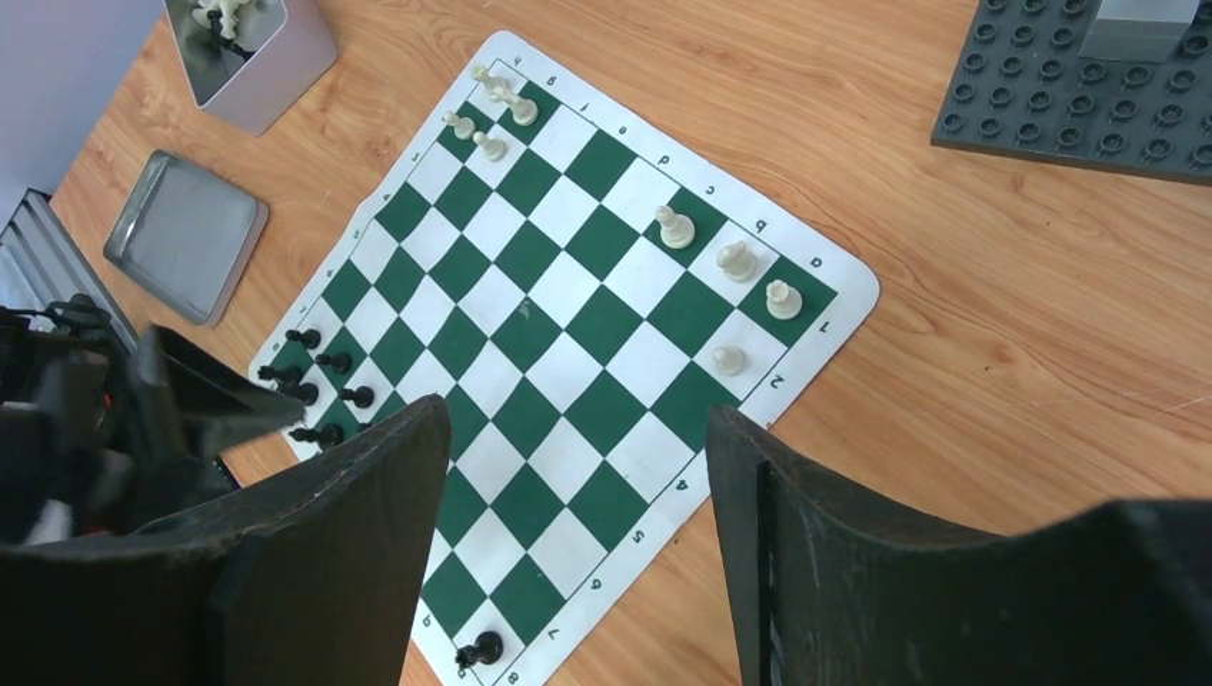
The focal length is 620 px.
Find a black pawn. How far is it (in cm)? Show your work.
Position in the image: (482, 653)
Edge pixels: (456, 655), (502, 644)
Size in pixels = sqrt((502 - 456)^2 + (655 - 644)^2) = 47 px
Physical size ≈ 2.7 cm
Distance from the camera = focal length * physical size / size in pixels = 620 * 2.7 / 47 = 35.6 cm
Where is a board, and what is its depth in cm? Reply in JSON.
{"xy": [502, 293], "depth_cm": 40.0}
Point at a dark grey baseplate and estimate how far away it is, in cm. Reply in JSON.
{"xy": [1049, 106], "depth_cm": 28.4}
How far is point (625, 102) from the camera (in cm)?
39.1
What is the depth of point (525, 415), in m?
0.38
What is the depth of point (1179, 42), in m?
0.27
